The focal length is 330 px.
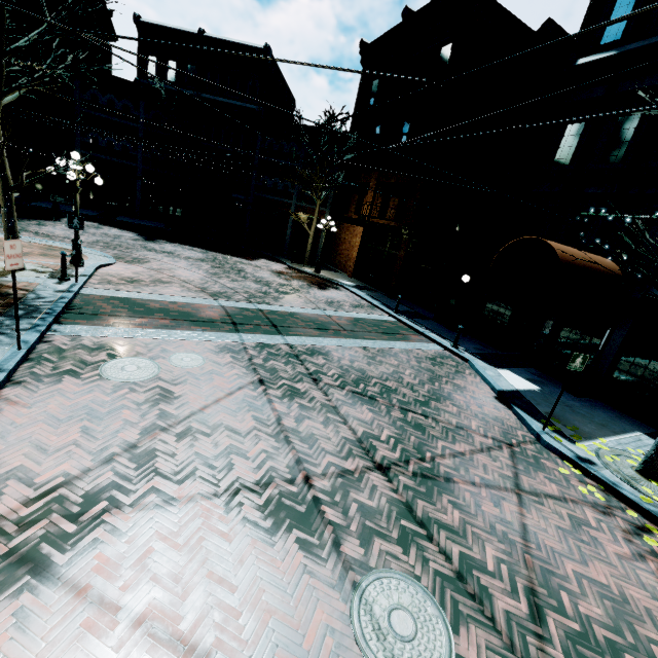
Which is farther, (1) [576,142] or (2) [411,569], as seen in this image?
(1) [576,142]

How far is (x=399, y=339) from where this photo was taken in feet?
40.6

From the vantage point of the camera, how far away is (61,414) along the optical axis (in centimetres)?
495

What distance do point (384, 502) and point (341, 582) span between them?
54.2 inches

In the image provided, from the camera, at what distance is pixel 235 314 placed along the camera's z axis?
36.0ft

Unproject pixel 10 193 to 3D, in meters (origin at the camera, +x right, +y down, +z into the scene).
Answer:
(-8.87, -3.77, 9.17)

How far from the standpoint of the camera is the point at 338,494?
4.70m

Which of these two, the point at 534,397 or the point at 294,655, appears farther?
the point at 534,397

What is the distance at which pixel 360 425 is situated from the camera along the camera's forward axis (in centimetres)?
646

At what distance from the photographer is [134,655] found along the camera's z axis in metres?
2.65

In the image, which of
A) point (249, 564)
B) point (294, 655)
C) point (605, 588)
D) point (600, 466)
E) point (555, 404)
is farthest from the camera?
point (555, 404)

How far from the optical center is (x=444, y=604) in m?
3.58

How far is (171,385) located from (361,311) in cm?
1020

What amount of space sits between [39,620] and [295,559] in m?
2.24

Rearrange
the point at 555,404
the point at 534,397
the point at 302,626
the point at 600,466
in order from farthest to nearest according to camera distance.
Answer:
the point at 534,397, the point at 555,404, the point at 600,466, the point at 302,626

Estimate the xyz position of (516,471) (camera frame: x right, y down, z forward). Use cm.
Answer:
(352, 267, 618)

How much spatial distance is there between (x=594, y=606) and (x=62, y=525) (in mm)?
6152

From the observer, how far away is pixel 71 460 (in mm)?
4242

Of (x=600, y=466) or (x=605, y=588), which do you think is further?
(x=600, y=466)

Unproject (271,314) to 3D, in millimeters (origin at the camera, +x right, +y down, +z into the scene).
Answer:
(-2056, -537, 11852)

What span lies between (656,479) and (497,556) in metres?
4.98

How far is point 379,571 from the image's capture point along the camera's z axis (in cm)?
376

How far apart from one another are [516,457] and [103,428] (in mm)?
7435
